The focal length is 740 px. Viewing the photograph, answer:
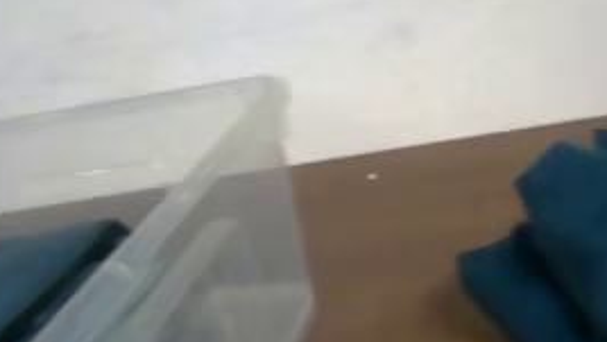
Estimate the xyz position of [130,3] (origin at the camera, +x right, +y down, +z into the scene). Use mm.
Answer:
(-140, -135, 628)

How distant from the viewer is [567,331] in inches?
11.79

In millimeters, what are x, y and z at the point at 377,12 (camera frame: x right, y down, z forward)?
(59, -123, 586)

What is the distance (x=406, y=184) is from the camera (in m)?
0.560

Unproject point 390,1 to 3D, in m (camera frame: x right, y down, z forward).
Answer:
(0.069, -0.130, 0.579)

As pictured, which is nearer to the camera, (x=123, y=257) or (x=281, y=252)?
(x=123, y=257)

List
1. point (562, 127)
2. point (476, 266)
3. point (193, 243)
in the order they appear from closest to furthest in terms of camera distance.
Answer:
point (193, 243) → point (476, 266) → point (562, 127)

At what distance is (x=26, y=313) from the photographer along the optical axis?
34.7cm

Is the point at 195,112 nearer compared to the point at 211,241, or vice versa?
the point at 211,241

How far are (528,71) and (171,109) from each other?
0.975 ft

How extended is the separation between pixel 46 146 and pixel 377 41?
0.873 feet

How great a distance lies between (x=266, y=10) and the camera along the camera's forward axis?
606 mm

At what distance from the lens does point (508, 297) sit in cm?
32.0

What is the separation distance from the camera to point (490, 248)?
33.5 centimetres

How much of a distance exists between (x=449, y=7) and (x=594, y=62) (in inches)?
4.72

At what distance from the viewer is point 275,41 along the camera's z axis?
0.615 meters

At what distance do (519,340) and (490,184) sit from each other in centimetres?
21.8

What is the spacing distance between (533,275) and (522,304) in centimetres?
1.4

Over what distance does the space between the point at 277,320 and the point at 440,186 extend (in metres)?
0.193

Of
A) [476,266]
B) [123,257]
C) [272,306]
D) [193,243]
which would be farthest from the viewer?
[272,306]

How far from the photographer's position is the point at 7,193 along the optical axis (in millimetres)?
500

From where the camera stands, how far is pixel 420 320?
0.400 m

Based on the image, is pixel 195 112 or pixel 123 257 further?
pixel 195 112
